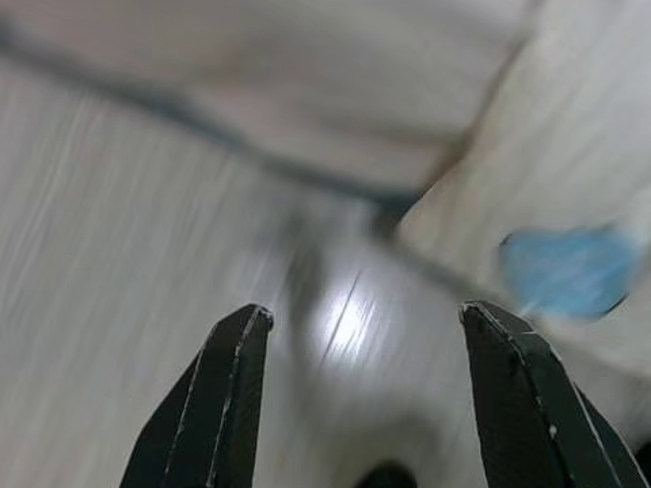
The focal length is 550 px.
Measured from the camera, the closer of the point at <208, 205> and the point at <548, 404> is the point at <548, 404>.
The camera depth at the point at <426, 174> is 40.2 cm.
In terms of distance to the camera, between the point at <29, 431> and the point at <269, 117> the larger belongs to the point at <29, 431>.
Comparing the point at <195, 197> with the point at <521, 435>, the nearer to the camera is the point at <521, 435>.
